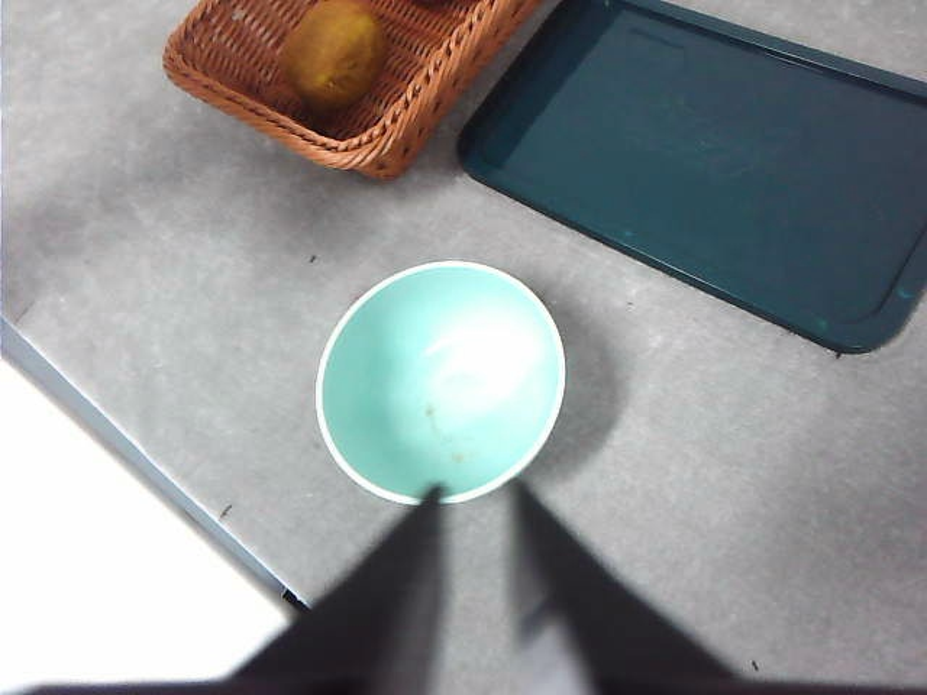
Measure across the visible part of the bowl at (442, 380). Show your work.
Physical size ≈ 12.0 cm
Opposite edges: (317, 382), (564, 382)
Size in pixels = 564 - 317 = 247 px
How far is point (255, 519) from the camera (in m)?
0.355
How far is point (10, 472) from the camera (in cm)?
40.1
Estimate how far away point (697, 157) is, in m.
0.373
